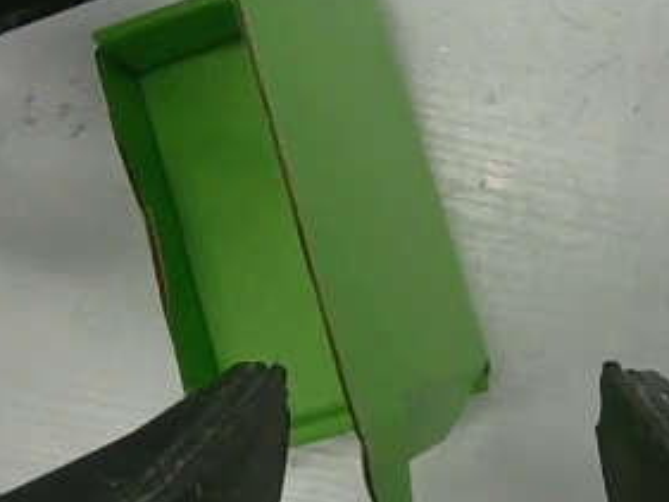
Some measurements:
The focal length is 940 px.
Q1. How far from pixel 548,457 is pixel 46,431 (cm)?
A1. 15.1 cm

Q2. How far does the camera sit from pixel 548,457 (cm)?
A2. 26.6 cm

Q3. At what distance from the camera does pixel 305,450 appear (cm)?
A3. 28.0 cm

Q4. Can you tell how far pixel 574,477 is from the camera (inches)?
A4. 10.4 in

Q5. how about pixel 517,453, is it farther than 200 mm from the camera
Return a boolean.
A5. true

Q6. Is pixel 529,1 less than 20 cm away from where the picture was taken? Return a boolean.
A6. false

